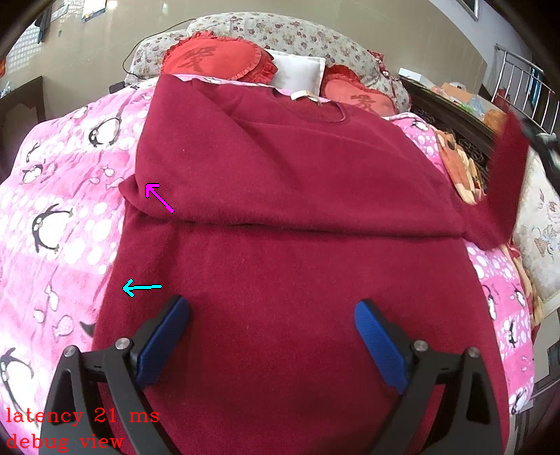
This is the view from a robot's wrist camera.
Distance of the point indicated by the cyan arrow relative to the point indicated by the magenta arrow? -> 7.5 centimeters
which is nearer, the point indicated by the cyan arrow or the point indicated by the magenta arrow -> the point indicated by the cyan arrow
